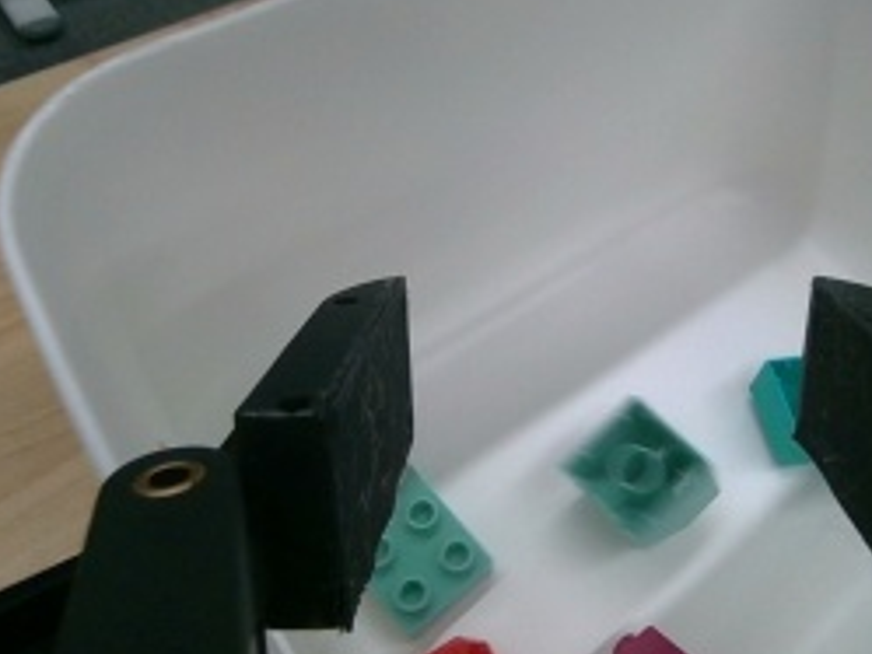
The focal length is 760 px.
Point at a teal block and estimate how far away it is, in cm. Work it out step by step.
Position in the image: (642, 473)
Edge pixels: (603, 431), (687, 520)
Size in the image = sqrt((687 - 603)^2 + (520 - 431)^2) = 122 px
Real size: about 3.8 cm
Depth = focal length * real size / size in the image = 760 * 3.8 / 122 = 23.7 cm
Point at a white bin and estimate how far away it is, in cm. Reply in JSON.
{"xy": [586, 117], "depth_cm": 24.3}
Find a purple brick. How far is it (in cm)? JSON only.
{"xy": [649, 652], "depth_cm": 20.2}
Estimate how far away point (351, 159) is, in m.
0.19
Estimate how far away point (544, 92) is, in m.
0.22
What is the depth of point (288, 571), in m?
0.07
